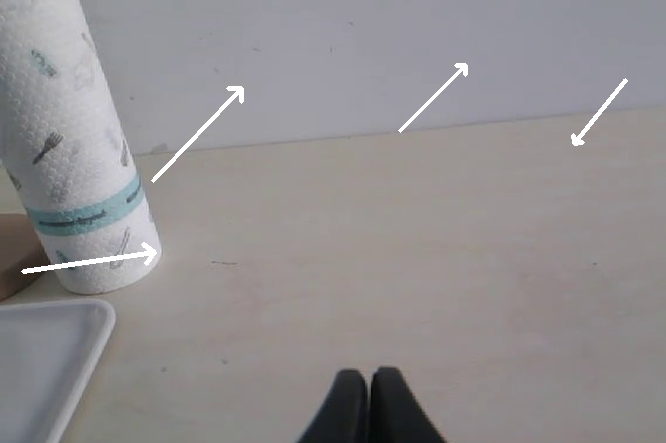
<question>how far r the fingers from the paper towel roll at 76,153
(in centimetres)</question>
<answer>35 cm</answer>
